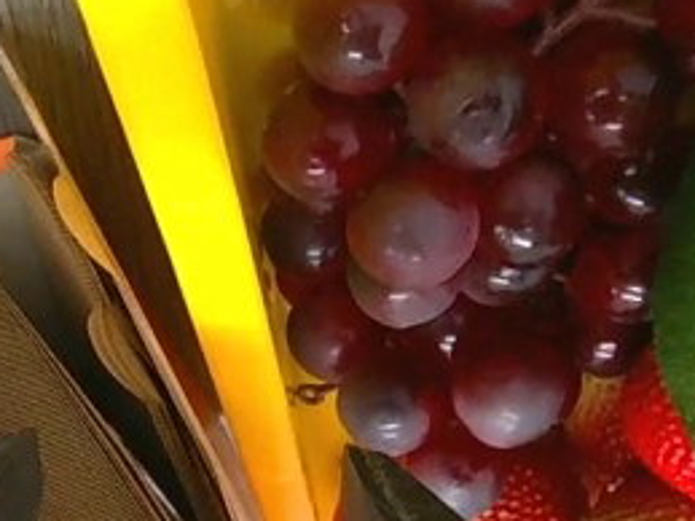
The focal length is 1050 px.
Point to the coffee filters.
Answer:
[44, 425]

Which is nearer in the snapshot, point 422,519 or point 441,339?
point 422,519

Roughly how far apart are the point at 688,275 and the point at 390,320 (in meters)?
0.051

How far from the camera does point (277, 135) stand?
0.173m

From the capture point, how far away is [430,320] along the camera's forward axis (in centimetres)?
20.4

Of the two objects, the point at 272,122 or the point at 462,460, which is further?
the point at 462,460

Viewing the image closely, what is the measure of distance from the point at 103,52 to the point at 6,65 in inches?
3.17

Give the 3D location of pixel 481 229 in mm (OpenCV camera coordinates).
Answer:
(21, -5, 175)

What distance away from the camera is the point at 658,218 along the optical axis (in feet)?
0.645

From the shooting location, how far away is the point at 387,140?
170mm

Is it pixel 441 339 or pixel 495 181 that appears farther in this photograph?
pixel 441 339

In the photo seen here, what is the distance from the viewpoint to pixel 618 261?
0.678 ft

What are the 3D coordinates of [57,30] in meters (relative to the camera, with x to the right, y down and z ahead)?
(-0.054, -0.042, 0.191)

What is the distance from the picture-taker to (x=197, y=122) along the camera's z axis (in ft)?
0.428

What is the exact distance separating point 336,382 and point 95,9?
0.369 feet

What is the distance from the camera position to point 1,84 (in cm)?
19.8

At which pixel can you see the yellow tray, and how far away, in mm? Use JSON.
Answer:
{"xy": [122, 89], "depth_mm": 124}

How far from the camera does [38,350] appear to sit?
0.193m

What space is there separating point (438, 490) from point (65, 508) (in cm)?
7.6
